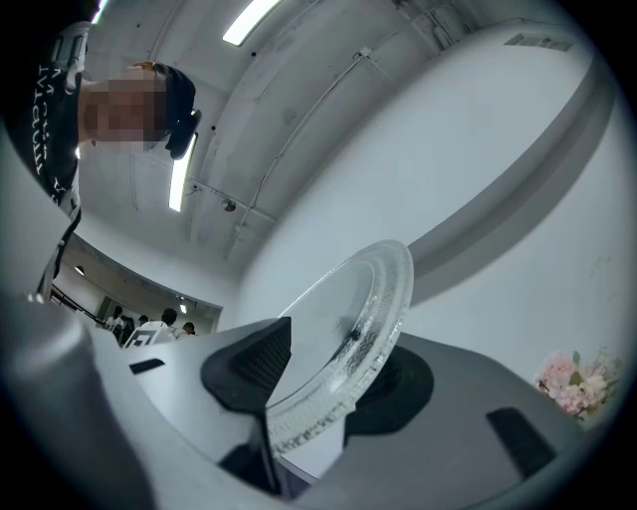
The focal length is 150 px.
The spot at pixel <423, 145> is at a depth of 0.55 meters.
Relative to the camera, the spot at pixel <319, 159> sits at a depth of 1.66 meters.
From where the picture was taken, the spot at pixel <191, 267> is about 2.41 meters away.
Between the spot at pixel <423, 145> and the spot at pixel <191, 267>, the distance is 3.58 meters.
